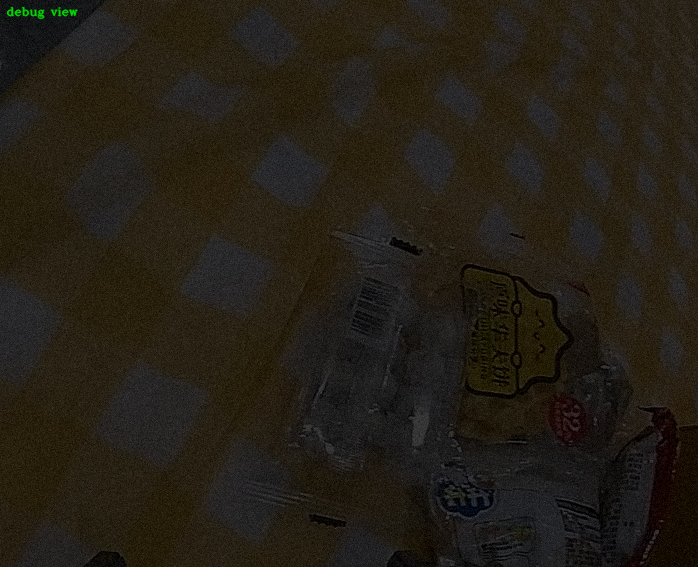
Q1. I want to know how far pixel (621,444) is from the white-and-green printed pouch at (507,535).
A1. 0.084 metres

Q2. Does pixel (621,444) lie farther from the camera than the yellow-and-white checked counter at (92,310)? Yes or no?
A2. yes

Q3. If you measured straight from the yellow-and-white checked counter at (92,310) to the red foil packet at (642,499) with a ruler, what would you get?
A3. 0.233 metres

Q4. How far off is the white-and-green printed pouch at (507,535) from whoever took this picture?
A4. 0.241 metres

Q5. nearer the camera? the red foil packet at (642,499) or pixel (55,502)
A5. pixel (55,502)

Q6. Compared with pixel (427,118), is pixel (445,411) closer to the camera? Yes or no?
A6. yes

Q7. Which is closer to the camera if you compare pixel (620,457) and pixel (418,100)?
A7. pixel (620,457)

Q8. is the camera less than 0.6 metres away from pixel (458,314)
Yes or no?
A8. yes

